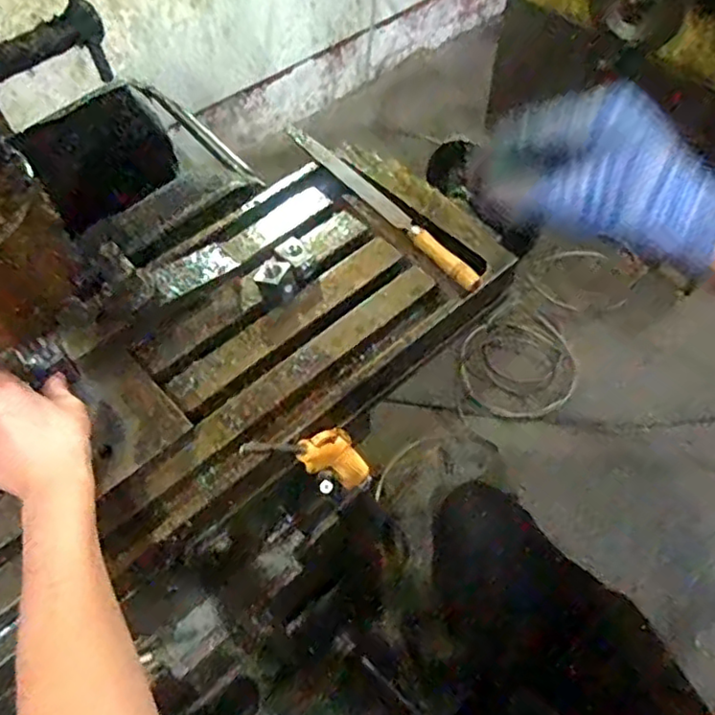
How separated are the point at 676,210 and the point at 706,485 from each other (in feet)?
4.118

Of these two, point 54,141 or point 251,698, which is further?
point 54,141

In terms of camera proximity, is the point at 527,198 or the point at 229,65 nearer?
the point at 527,198

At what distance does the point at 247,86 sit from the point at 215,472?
1685 millimetres

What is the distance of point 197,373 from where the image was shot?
0.542m

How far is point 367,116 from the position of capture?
220.5cm

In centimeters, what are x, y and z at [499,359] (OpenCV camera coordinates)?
(33.6, 0.8, 154.3)

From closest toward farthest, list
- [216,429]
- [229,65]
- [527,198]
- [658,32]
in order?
[527,198], [216,429], [658,32], [229,65]

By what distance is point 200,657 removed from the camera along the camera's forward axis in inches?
23.01

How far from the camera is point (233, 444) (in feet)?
1.689

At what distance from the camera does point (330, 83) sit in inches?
82.17

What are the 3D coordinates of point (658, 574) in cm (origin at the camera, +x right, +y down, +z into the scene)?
(64.4, 46.7, 138.7)

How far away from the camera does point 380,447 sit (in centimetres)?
142.5

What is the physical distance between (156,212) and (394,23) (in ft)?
5.857

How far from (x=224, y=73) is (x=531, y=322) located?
110.9cm

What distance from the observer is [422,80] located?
2.298 meters

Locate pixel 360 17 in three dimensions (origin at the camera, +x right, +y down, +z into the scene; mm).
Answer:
(7, -1053, 2033)

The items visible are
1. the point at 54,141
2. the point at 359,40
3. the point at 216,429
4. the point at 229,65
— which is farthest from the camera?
the point at 359,40

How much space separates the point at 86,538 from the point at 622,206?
0.356 metres

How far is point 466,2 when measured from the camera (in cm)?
226.6

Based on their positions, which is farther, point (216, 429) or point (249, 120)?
point (249, 120)

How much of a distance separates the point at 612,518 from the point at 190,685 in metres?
1.147

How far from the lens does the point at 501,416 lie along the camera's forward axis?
1.529 metres
